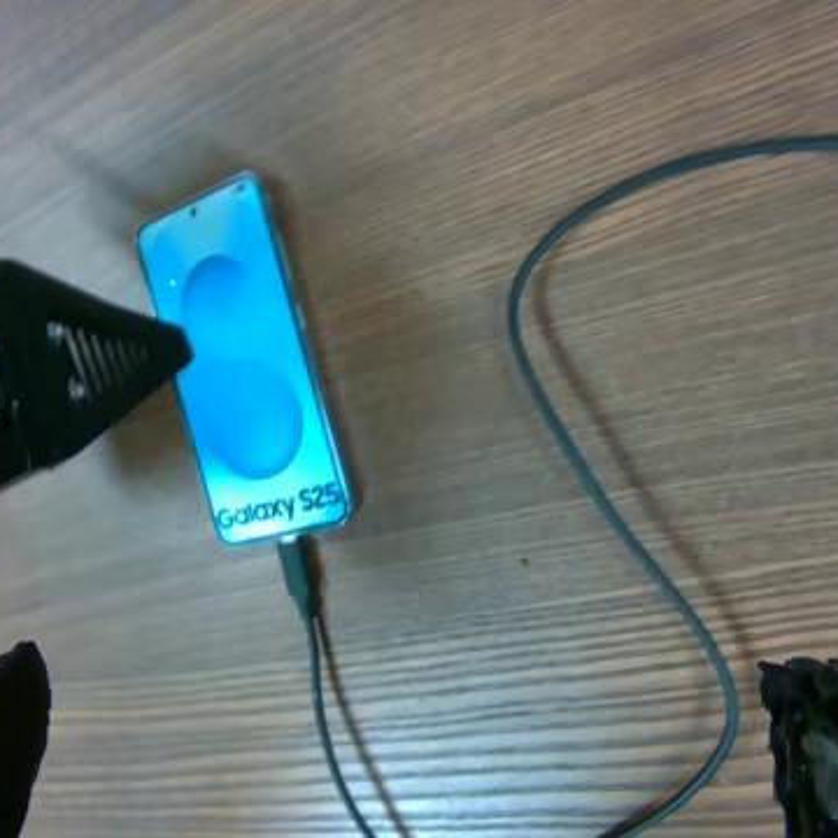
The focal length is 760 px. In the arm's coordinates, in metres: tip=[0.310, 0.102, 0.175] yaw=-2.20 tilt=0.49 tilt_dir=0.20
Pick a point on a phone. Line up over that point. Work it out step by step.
Phone: at (261, 431)
Going straight down, the gripper lands at: (609, 464)
Gap right in the image ≈ -0.140 m
Gap up in the image ≈ 0.005 m
Image right, in the arm's axes = (cos(yaw), sin(yaw)) = (cos(-2.20), sin(-2.20)) = (-0.589, -0.808)
Image up, in the arm's axes = (-sin(yaw), cos(yaw)) = (0.808, -0.589)
Move = gap right * image right + gap up * image up = -0.140 * (-0.589, -0.808) + 0.005 * (0.808, -0.589) = (0.087, 0.110) m
New position = tip + move = (0.310, 0.102) + (0.087, 0.110) = (0.397, 0.212) m
Length of the move = sqrt(0.087^2 + 0.110^2) = 0.140 m
Lined up before the move (within 0.02 m)? 0.140 >= 0.02, so no
